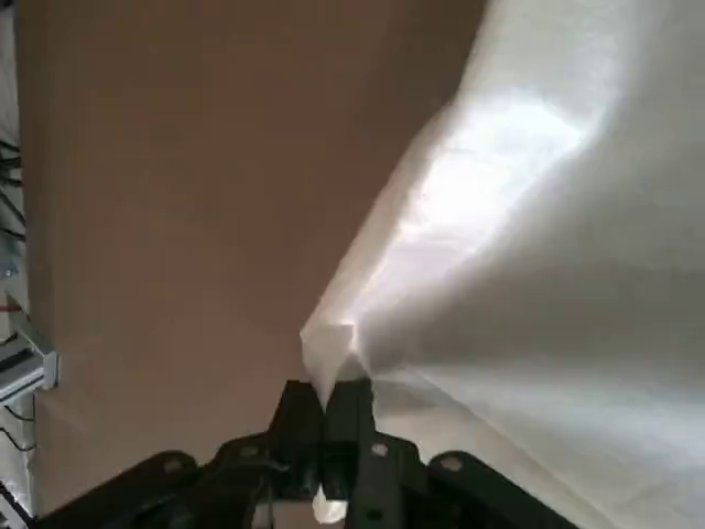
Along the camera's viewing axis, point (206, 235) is 19.0 centimetres out.
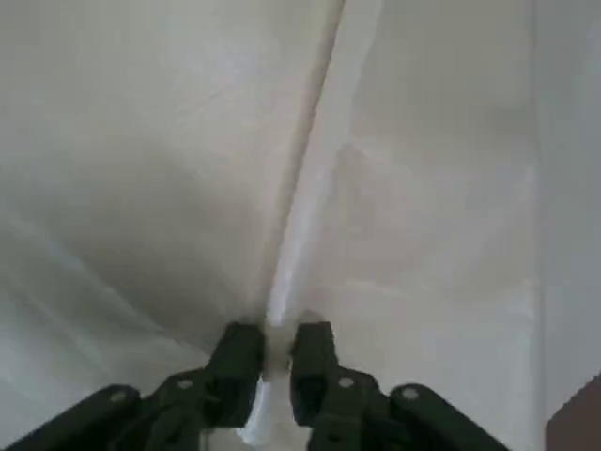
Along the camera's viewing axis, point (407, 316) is 18.5 centimetres out.
